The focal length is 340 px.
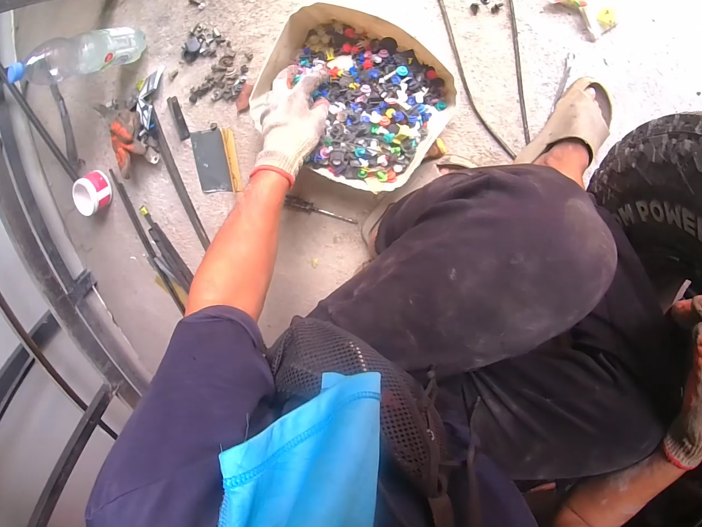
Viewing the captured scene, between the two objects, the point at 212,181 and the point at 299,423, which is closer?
the point at 299,423

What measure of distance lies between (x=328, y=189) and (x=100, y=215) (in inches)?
28.13

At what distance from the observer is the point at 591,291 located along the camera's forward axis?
20.3cm

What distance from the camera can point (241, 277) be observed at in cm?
35.2

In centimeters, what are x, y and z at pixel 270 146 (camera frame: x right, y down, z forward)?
(-11.0, -16.0, 42.8)

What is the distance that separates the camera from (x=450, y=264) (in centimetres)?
24.5

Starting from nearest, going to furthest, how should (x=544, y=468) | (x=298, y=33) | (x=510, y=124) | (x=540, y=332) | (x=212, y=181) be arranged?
1. (x=540, y=332)
2. (x=544, y=468)
3. (x=298, y=33)
4. (x=510, y=124)
5. (x=212, y=181)

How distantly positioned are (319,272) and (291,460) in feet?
2.053

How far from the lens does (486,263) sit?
0.744ft

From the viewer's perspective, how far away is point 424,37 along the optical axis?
0.458m

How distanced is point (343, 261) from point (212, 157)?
1.203 feet

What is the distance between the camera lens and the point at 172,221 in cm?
76.4

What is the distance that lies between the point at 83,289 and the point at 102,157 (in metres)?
0.512

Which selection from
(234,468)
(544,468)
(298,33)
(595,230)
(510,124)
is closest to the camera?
(234,468)

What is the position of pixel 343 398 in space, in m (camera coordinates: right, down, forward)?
(-0.004, 0.074, 0.173)

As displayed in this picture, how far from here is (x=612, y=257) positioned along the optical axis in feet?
0.655

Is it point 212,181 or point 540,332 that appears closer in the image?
point 540,332

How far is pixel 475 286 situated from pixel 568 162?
397 millimetres

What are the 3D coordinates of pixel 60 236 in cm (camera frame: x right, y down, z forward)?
(-99.0, -9.9, 81.6)

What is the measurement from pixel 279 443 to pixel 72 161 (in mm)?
982

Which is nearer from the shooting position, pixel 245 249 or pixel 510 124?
pixel 245 249

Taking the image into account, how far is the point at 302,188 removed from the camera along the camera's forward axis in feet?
2.167

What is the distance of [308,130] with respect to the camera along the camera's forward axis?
431mm
